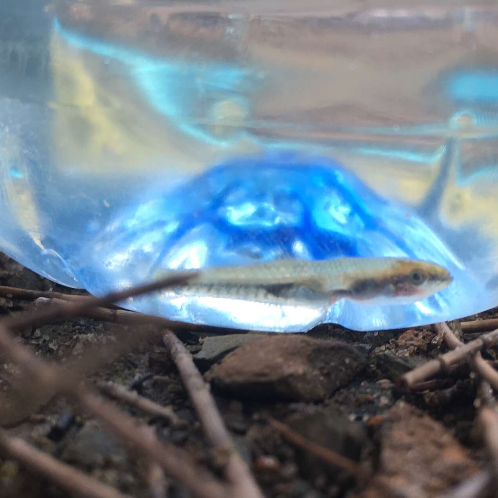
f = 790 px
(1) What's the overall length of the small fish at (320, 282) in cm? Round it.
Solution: 3 cm.
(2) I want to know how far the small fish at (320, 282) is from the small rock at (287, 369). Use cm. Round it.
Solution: 1 cm.
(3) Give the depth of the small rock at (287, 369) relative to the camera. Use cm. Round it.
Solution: 8 cm.
